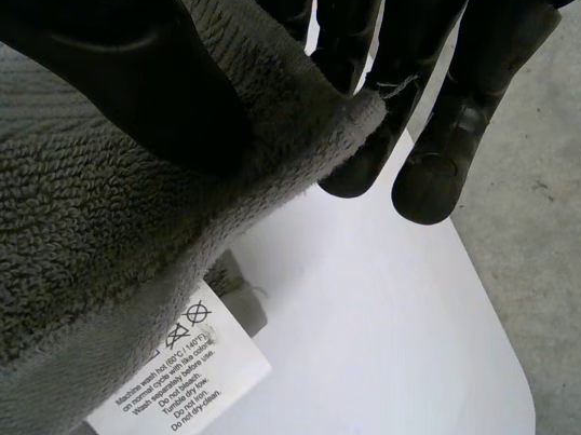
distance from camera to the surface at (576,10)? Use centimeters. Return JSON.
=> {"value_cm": 44.3}
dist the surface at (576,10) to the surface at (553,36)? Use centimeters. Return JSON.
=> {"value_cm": 2.9}
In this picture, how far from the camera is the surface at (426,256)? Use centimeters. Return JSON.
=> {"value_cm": 43.2}
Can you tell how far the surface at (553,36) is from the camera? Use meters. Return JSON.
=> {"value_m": 0.456}
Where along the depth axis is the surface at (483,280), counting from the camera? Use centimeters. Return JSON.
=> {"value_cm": 53.3}
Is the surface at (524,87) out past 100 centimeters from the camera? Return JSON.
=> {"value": false}
